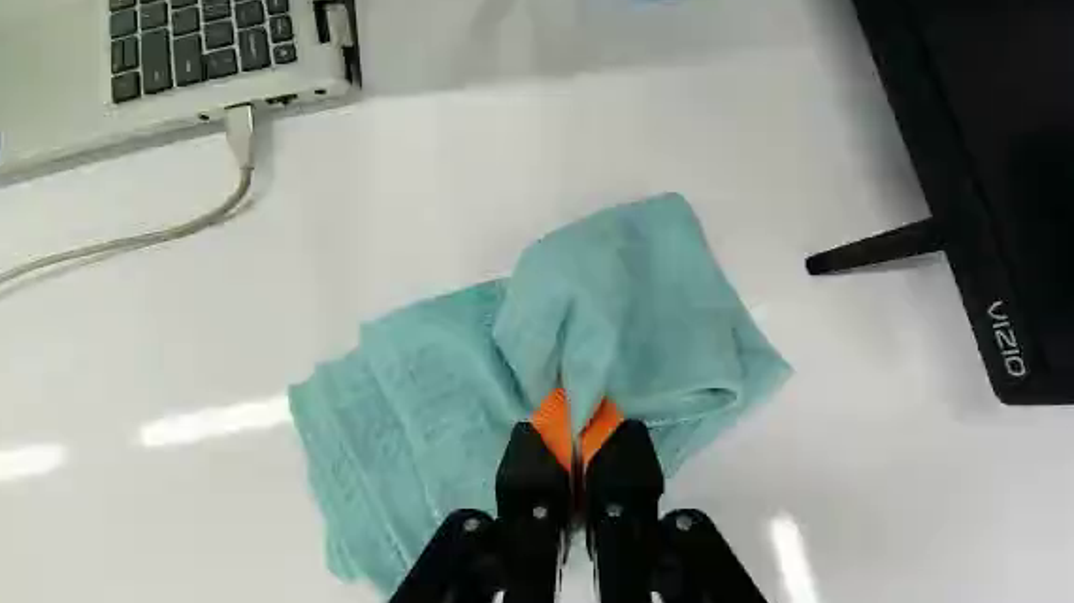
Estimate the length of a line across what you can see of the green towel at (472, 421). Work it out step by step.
Real size ≈ 20.6 cm
Edges: (317, 498), (733, 294)
Apparent size = √((733 - 317)² + (498 - 294)²) = 463 px
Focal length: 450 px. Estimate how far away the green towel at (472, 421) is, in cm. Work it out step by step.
Depth = focal length · real size / apparent size = 450 · 20.6 / 463 = 20.0 cm
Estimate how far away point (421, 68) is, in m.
0.262
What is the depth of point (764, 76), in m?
0.270
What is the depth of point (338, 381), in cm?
20.7
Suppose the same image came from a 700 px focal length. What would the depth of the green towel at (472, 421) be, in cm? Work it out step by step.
Depth = focal length · real size / apparent size = 700 · 20.6 / 463 = 31.1 cm
